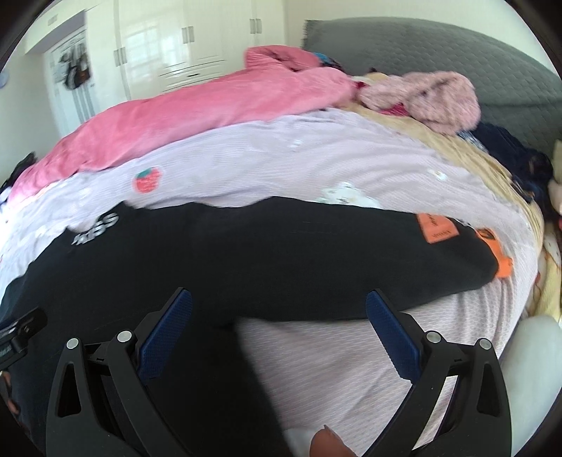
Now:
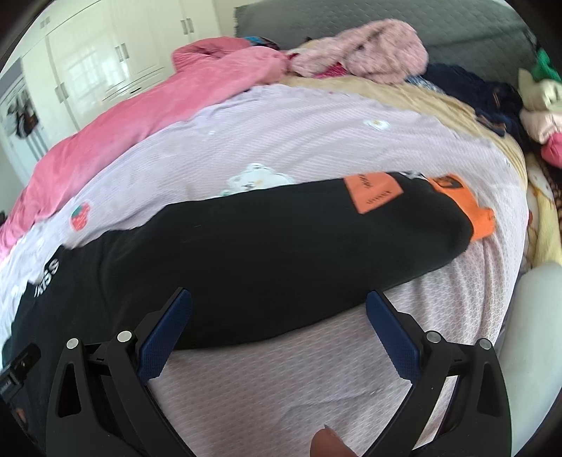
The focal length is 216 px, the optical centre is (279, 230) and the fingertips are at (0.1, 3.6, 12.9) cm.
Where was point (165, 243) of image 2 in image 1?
[275, 229]
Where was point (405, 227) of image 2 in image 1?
[457, 258]
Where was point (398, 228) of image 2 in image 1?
[453, 258]
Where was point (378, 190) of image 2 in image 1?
[441, 228]
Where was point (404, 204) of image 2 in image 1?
[458, 242]
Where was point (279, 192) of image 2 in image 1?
[372, 212]
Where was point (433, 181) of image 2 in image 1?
[476, 231]
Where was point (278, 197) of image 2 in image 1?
[370, 216]
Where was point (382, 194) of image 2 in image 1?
[444, 232]
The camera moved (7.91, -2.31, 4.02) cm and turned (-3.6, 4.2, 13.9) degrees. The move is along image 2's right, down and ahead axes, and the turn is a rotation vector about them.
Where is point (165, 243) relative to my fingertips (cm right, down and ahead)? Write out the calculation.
In image 1: (275, 229)
Lens distortion: too large to triangulate
Depth ≈ 17.4 cm
Right of the camera ≈ -10.1 cm
Down from the camera ≈ 1.1 cm
From the fingertips = (right, down, depth) - fingertips = (-10.1, 1.1, 17.4) - (0.1, 3.6, 12.9) = (-10.2, -2.5, 4.5) cm
If I closed now, would that point be between the fingertips? no
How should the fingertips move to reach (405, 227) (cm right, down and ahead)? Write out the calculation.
In image 1: (457, 258)
Lens distortion: too large to triangulate
Depth ≈ 13.5 cm
Right of the camera ≈ 9.0 cm
Down from the camera ≈ -0.3 cm
From the fingertips = (right, down, depth) - fingertips = (9.0, -0.3, 13.5) - (0.1, 3.6, 12.9) = (8.9, -3.9, 0.6) cm
If I closed now, would that point be between the fingertips? no
